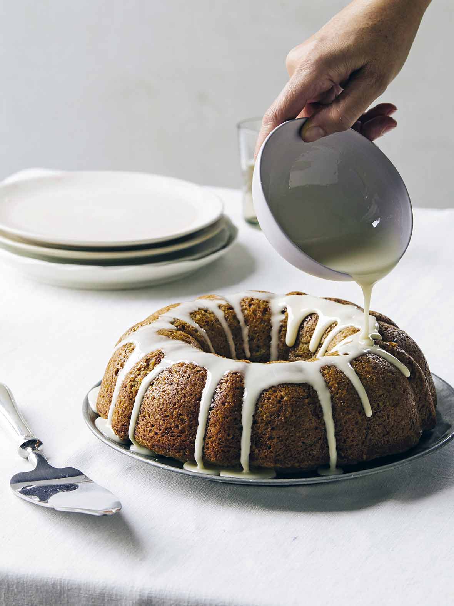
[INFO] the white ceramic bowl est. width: 0.122 m
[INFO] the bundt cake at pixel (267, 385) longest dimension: 0.237 m
